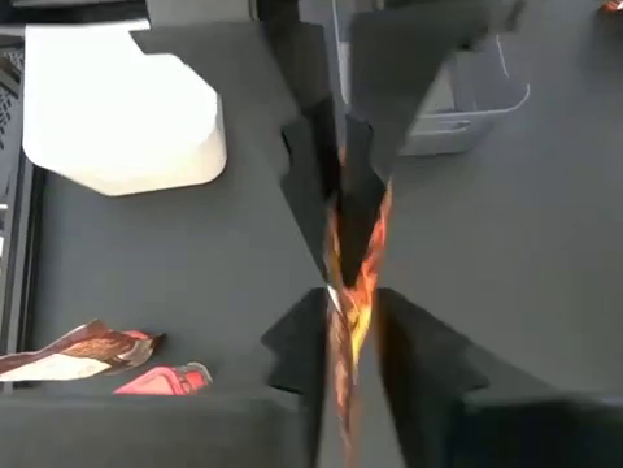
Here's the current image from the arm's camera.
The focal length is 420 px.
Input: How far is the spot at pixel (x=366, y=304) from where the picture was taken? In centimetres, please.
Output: about 12.2 cm
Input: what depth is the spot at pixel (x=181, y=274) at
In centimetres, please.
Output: about 35.8 cm
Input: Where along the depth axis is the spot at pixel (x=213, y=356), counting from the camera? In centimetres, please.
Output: about 34.0 cm
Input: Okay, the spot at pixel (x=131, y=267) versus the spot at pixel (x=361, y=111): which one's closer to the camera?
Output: the spot at pixel (x=361, y=111)
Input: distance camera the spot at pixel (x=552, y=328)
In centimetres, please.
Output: about 34.1 cm
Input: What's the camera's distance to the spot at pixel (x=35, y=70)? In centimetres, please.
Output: about 31.6 cm
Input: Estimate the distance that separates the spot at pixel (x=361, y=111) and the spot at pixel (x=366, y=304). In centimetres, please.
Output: about 5.7 cm
